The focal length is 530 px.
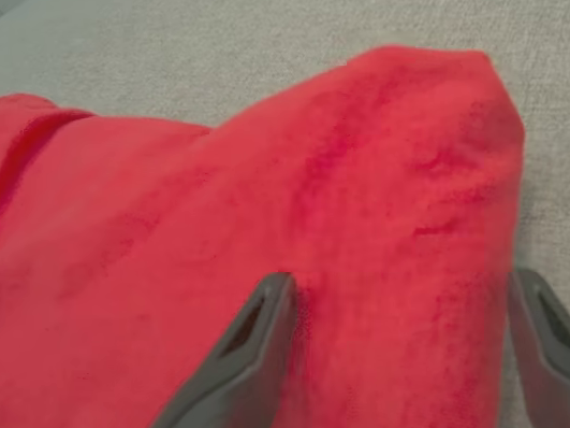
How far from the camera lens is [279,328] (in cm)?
9.6

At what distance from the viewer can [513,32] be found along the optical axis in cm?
17.7

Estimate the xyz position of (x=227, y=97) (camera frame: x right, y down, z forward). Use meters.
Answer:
(-0.023, -0.049, 0.232)

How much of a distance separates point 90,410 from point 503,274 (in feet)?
0.317

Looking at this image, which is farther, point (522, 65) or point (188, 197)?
point (522, 65)

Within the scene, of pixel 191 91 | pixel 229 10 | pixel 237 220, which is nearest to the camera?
pixel 237 220

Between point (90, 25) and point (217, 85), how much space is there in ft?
0.603

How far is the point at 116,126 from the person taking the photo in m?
0.197

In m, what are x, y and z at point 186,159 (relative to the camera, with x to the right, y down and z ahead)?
(-0.025, -0.014, 0.148)

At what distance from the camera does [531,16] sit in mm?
178

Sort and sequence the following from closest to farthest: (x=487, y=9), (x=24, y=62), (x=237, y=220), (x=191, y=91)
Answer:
(x=237, y=220), (x=487, y=9), (x=191, y=91), (x=24, y=62)

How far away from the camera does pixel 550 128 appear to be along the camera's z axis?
142mm

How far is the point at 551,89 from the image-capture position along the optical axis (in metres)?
0.151

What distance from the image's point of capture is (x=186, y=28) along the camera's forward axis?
0.303 m

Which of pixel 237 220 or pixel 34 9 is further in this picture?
pixel 34 9

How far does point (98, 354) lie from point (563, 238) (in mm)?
115

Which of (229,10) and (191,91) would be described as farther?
(229,10)

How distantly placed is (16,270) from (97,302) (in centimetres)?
3.6

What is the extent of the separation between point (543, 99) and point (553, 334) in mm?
94

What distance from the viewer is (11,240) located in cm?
18.6

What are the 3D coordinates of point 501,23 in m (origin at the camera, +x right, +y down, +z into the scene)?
(0.078, -0.069, 0.183)

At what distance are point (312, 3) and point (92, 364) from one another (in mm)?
195

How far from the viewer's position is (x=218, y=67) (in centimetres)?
25.5
